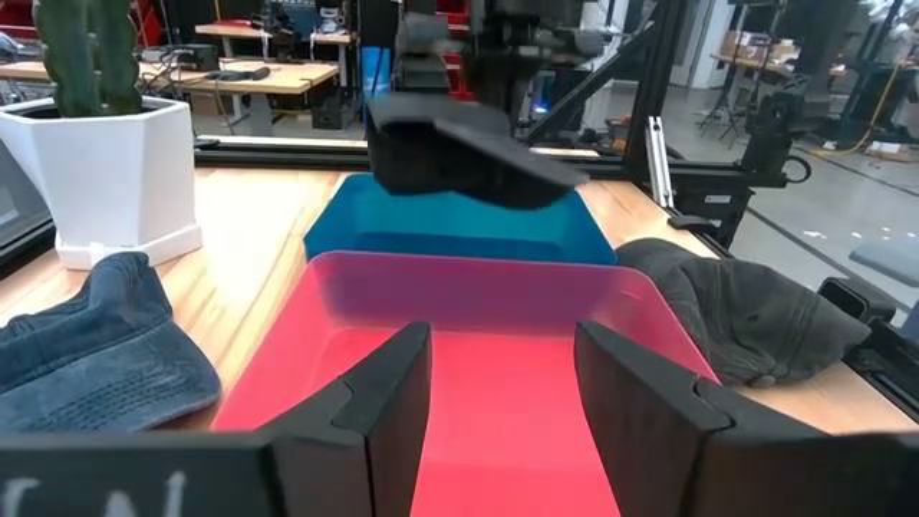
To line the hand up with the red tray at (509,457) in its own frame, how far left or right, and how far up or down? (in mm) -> 17 to the right; 150 down
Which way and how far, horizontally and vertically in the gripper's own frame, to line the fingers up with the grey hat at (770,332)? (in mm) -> 236 to the right; 125 down
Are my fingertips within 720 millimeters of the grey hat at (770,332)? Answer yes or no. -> Yes.
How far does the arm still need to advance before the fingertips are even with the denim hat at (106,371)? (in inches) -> 5.4
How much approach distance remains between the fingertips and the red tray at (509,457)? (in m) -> 0.126
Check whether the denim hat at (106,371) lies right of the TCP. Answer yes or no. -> No.
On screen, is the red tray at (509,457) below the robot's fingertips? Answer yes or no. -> Yes.
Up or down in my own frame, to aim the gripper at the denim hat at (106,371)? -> down
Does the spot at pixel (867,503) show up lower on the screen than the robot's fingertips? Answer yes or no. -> Yes.
